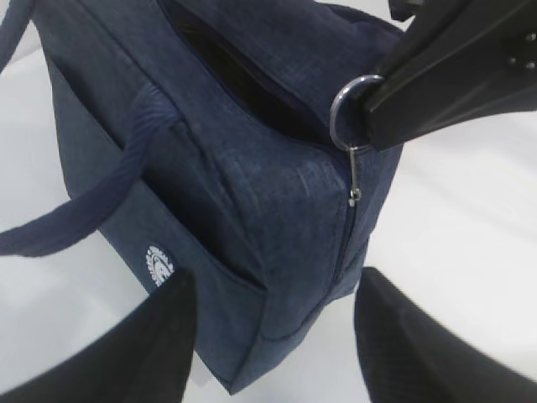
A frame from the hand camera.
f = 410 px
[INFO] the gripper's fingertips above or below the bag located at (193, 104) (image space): below
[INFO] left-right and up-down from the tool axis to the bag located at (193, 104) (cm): 3 to the left; 5 up
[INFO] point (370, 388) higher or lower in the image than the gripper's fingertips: lower
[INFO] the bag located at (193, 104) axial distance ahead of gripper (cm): 5
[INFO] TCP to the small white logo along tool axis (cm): 9
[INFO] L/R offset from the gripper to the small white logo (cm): 6 to the left
